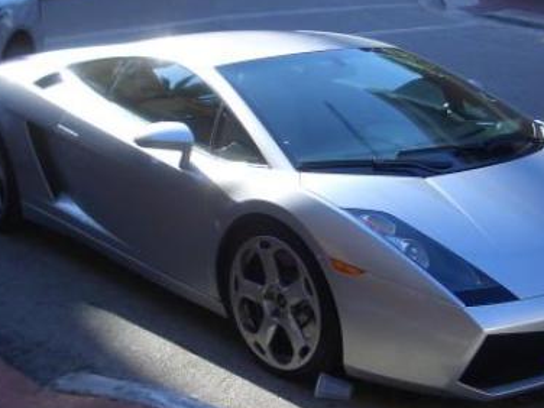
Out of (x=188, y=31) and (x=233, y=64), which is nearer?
(x=233, y=64)

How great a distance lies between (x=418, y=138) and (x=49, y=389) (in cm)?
190

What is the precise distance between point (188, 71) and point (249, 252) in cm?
113

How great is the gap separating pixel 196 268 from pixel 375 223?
3.54ft

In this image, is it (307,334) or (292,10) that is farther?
(292,10)

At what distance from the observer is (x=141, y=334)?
4.98 metres

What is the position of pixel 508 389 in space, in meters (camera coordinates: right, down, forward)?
(0.86, 0.68, 3.79)

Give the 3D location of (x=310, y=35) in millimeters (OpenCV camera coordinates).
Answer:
(210, -925, 5755)

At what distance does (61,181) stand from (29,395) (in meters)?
1.66

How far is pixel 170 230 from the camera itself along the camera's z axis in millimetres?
4837

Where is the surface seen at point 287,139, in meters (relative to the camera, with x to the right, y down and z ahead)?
(0.07, -0.28, 4.53)

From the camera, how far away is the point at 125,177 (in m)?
5.11

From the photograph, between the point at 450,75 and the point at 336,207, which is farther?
the point at 450,75

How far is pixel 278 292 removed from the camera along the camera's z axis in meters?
4.30

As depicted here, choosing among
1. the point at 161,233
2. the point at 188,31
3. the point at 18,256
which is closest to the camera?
the point at 161,233

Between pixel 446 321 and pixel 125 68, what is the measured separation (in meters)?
2.58

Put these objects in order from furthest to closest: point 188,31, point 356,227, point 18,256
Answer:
point 188,31 > point 18,256 > point 356,227

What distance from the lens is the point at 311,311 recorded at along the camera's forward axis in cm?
416

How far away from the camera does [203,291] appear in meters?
4.72

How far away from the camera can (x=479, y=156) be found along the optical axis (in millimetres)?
4544

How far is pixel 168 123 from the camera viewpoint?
472 cm

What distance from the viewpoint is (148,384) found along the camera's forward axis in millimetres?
4472

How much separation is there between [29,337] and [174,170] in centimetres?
107
